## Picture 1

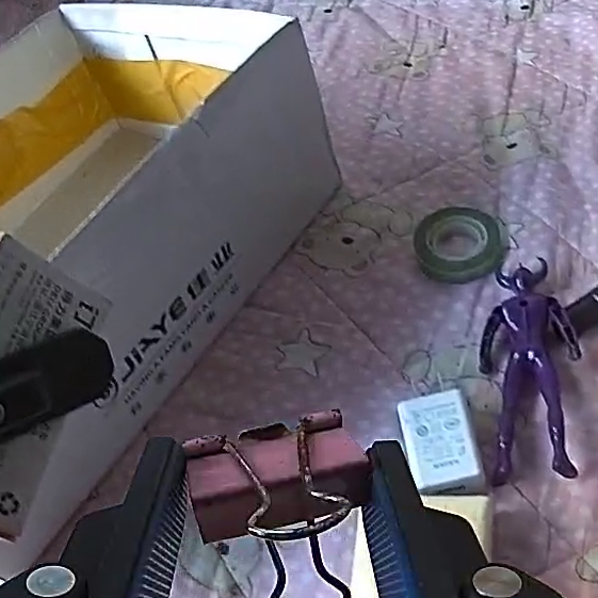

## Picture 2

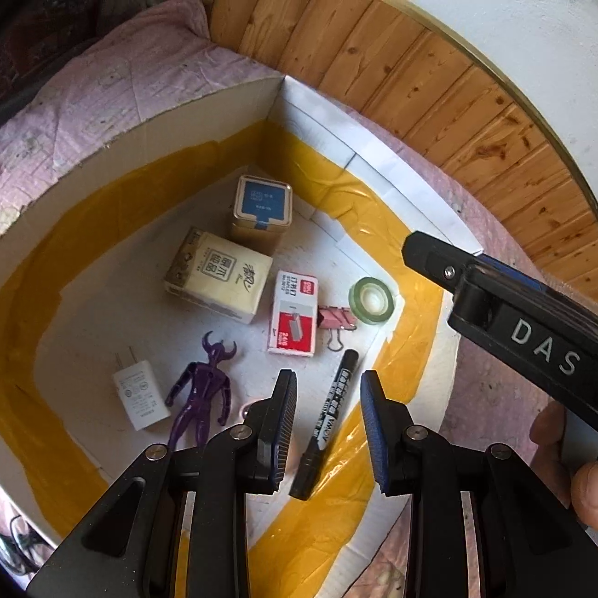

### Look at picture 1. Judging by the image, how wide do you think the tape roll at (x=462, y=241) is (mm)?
52

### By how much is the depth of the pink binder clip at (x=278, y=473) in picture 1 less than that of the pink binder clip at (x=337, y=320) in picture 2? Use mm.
141

